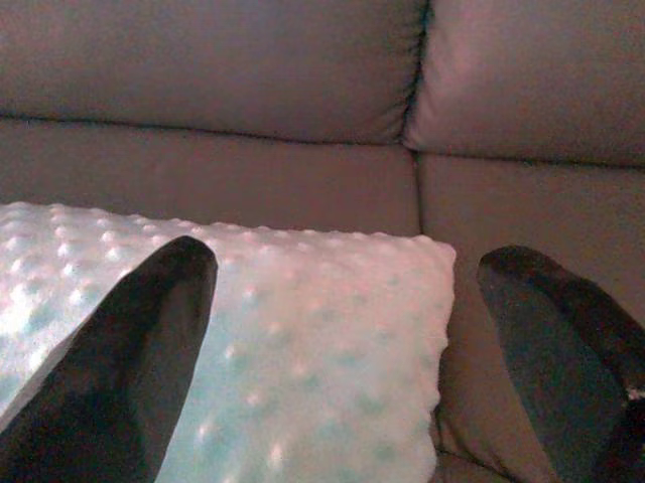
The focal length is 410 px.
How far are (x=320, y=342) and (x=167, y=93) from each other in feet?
1.02

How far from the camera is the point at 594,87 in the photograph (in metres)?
0.33

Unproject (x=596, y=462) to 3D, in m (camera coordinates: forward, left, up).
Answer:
(0.064, -0.043, -0.036)

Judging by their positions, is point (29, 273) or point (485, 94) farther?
point (485, 94)

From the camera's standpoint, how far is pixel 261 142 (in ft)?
1.25

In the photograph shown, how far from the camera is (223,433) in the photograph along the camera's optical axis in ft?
0.37

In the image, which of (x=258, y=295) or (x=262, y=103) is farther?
(x=262, y=103)

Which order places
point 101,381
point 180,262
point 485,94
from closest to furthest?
1. point 101,381
2. point 180,262
3. point 485,94

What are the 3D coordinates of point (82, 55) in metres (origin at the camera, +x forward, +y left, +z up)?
(0.351, 0.208, 0.157)

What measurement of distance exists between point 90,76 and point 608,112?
1.472ft

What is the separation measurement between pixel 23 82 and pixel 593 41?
0.48 meters

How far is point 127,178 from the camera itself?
345 mm

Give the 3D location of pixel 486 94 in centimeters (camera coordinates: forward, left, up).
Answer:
(34.8, -14.0, 12.2)

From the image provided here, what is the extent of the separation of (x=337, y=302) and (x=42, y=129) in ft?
1.24

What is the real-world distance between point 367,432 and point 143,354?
88mm

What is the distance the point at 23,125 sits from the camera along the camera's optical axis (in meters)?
0.39

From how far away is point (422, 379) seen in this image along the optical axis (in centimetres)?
15.3

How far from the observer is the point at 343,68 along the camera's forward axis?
35.9 cm

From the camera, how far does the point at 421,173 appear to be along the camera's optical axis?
367 mm

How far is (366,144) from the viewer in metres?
0.39

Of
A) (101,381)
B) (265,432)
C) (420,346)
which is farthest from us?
(420,346)

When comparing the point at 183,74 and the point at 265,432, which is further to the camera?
the point at 183,74
